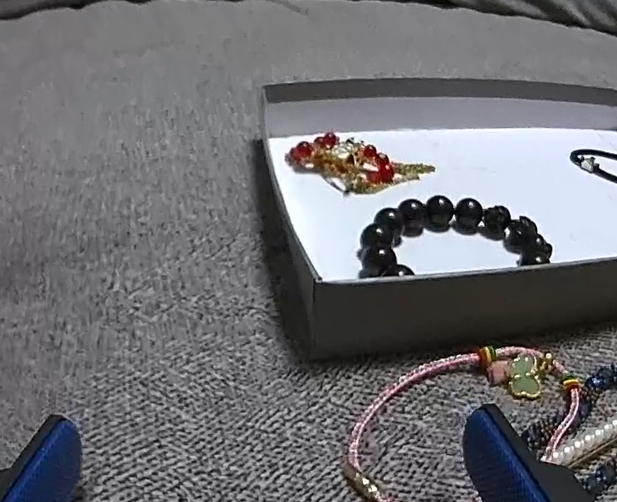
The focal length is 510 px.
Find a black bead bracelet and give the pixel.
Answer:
(449,233)

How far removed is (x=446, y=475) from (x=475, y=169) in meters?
0.202

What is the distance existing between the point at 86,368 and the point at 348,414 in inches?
3.55

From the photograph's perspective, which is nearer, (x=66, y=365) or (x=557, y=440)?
(x=557, y=440)

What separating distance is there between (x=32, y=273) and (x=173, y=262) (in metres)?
0.064

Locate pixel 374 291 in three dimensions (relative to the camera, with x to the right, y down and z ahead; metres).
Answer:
(0.020, 0.012, 0.156)

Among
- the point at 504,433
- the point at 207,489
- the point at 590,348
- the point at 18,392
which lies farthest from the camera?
the point at 590,348

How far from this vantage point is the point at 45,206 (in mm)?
244

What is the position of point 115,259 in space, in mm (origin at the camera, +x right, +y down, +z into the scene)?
(-84, 3, 213)

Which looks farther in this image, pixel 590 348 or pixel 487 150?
pixel 487 150

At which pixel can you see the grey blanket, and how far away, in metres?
[26,270], 0.204 metres

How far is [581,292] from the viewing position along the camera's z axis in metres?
0.173

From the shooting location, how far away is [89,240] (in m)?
0.223

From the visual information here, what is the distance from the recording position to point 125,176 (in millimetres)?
268

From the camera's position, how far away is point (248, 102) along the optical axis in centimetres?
36.1

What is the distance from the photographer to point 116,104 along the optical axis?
0.354 m

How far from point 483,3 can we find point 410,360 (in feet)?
2.455

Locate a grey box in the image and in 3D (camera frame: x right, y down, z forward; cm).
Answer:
(549,303), at (8.8, 1.8, 17.2)

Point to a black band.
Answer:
(611, 168)

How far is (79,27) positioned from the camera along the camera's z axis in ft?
1.822

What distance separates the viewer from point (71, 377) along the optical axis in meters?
0.157

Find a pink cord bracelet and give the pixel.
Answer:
(408, 436)
